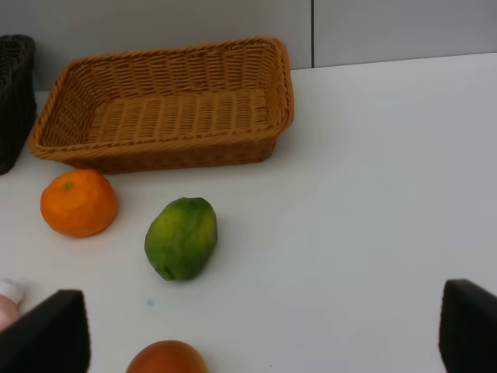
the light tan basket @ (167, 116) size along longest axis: 29.7 cm
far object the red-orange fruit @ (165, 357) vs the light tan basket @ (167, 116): the light tan basket
